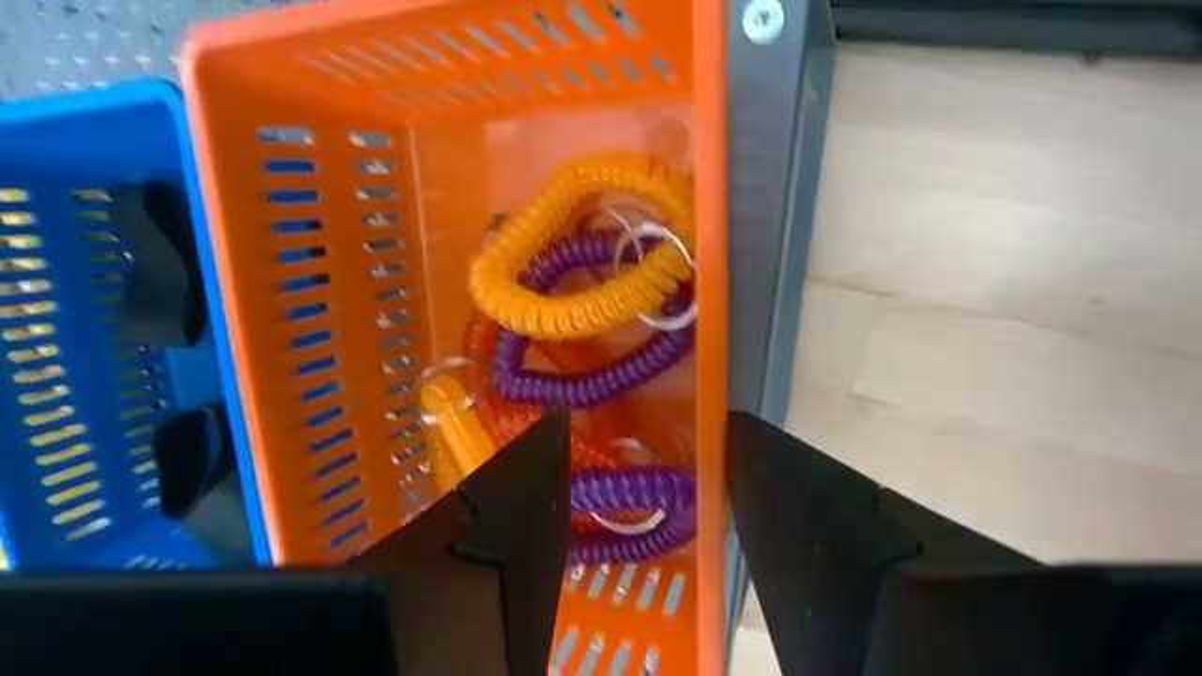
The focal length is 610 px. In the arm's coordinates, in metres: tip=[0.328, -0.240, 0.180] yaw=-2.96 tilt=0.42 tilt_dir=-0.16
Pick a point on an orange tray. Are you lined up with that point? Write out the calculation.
Orange tray: pixel (254, 322)
Spot straight below the gripper: (780, 290)
Offset right in the image ≈ -0.105 m
Offset up in the image ≈ 0.012 m, after correcting for the viewing angle (in raw pixels, the point is below the landing spot)
Image right, in the arm's axes = (cos(yaw), sin(yaw)) = (cos(-2.96), sin(-2.96)) = (-0.984, -0.181)
Image up, in the arm's axes = (-sin(yaw), cos(yaw)) = (0.181, -0.984)
Move = offset right * image right + offset up * image up = -0.105 * (-0.984, -0.181) + 0.012 * (0.181, -0.984) = (0.105, 0.007) m
Target = tip + move = (0.328, -0.240) + (0.105, 0.007) = (0.433, -0.233) m
Distance to move = sqrt(0.105^2 + 0.007^2) = 0.105 m
Lined up (within 0.02 m)? 0.105 >= 0.02, so no
